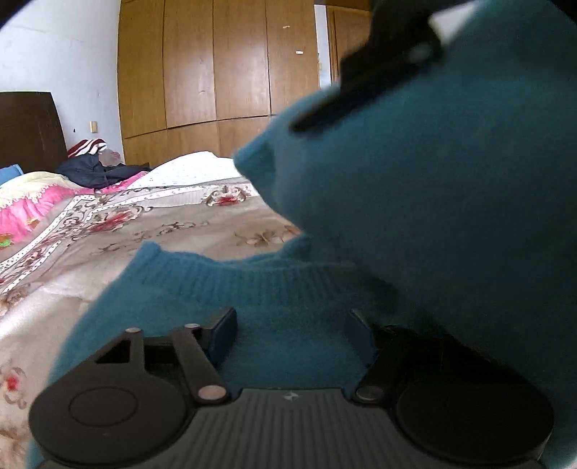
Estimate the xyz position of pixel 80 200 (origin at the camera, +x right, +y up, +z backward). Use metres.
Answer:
(-0.610, 0.144, -0.596)

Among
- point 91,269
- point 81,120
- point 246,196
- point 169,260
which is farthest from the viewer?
point 81,120

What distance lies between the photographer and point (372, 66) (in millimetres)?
60

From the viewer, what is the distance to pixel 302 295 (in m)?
0.17

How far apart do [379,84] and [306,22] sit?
7.929 feet

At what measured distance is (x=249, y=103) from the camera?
6.202 ft

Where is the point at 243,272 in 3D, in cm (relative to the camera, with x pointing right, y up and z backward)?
(-3.2, -1.6, -18.1)

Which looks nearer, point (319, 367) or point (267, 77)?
point (319, 367)

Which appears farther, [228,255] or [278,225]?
[278,225]

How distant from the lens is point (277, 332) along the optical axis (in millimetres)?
144

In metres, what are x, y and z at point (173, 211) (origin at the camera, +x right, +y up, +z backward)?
(-0.239, 0.077, -0.510)

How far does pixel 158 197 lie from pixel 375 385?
2.038 ft

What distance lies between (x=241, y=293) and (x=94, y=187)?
0.98 metres

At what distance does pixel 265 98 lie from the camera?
1894 millimetres

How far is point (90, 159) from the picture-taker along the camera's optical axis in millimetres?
803

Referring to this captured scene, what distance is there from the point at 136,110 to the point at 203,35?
827mm

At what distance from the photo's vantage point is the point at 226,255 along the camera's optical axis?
0.994 feet

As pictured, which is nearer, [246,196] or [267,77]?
[246,196]

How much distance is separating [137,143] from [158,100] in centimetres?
41.0

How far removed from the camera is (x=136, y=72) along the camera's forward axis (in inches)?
62.28

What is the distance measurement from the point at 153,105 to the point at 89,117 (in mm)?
592

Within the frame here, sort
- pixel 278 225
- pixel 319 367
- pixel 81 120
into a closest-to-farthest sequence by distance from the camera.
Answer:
pixel 319 367 < pixel 278 225 < pixel 81 120

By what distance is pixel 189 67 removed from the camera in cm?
166.1
